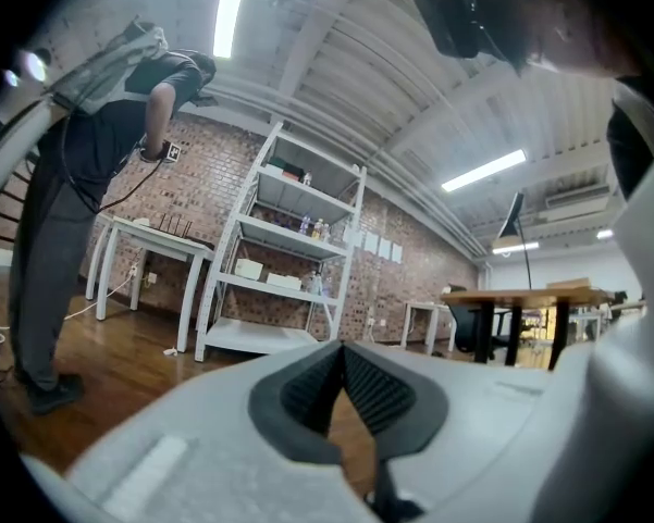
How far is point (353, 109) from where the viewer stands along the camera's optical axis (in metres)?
1.679

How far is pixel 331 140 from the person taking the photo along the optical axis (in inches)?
74.11

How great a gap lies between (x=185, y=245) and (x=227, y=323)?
73.6cm

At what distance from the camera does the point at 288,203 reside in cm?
159.3

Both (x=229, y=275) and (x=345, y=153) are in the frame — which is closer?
(x=229, y=275)

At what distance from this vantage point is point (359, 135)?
67.61 inches

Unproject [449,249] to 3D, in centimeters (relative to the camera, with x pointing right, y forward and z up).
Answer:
(285.7, 327.6, 28.0)

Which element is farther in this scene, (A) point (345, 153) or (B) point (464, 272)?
(B) point (464, 272)

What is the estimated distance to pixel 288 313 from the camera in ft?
5.492

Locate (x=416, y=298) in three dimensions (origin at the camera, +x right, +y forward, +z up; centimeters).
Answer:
(152.6, 256.7, -63.7)

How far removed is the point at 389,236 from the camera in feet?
7.887

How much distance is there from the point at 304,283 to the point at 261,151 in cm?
133.2

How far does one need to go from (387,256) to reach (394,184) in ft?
4.108

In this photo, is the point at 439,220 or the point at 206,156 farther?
the point at 439,220

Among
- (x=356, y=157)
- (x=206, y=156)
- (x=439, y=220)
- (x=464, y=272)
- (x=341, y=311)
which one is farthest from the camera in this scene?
(x=464, y=272)

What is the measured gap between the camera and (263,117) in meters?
1.747

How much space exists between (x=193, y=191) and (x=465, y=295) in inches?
90.13

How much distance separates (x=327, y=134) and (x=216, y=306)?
240.6 cm

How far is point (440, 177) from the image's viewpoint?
228.8 cm

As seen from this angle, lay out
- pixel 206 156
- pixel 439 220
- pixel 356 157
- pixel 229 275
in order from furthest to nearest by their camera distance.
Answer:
pixel 439 220, pixel 356 157, pixel 206 156, pixel 229 275

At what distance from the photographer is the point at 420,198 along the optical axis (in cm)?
227.2

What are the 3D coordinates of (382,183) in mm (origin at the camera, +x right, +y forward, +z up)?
(916, 2490, 1306)

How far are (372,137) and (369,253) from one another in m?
1.739
